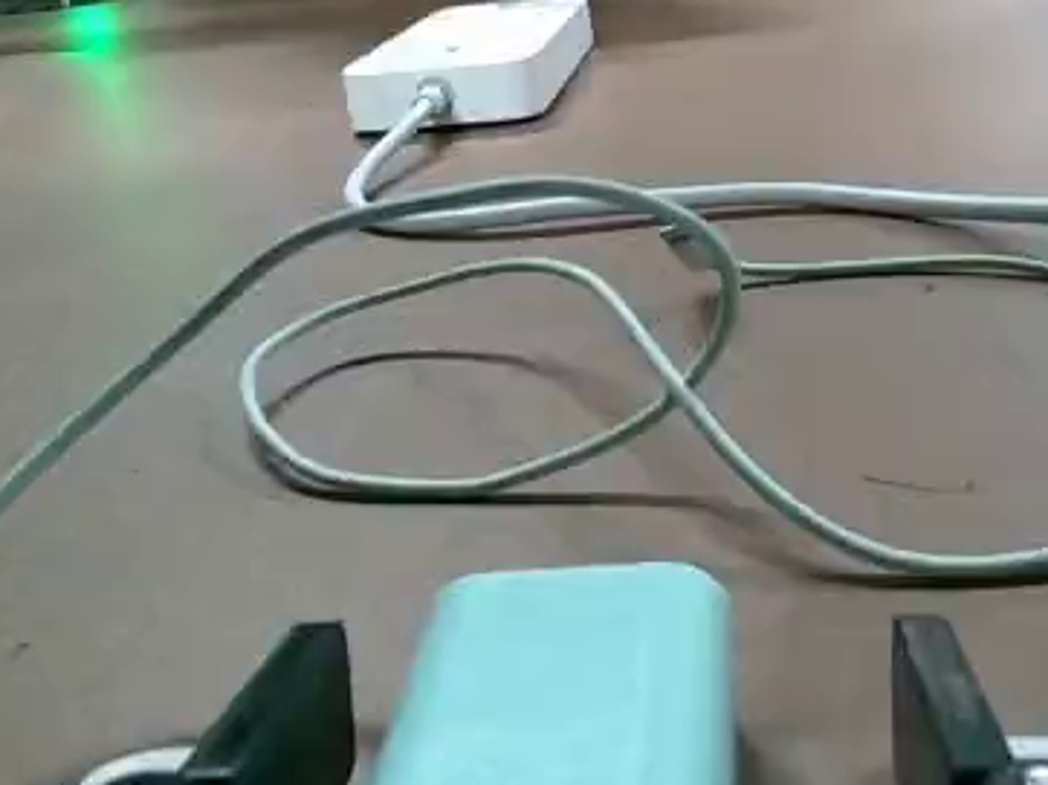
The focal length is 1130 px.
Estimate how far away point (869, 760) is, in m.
0.15
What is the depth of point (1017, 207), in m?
0.30
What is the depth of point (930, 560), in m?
0.18
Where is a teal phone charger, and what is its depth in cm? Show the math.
Location: (548, 742)
Edge pixels: (380, 753), (736, 753)
Apparent size = 736 - 380 = 356 px
Real size ≈ 4.1 cm
Distance = focal length × real size / apparent size = 1130 × 4.1 / 356 = 13.0 cm
